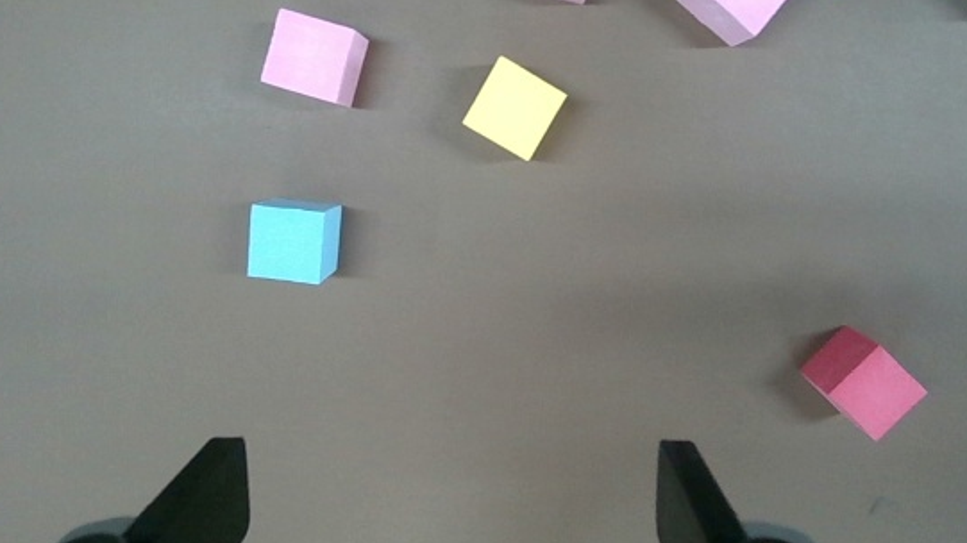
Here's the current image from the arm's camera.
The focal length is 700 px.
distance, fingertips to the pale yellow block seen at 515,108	407 millimeters
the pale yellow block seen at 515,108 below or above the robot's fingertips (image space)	above
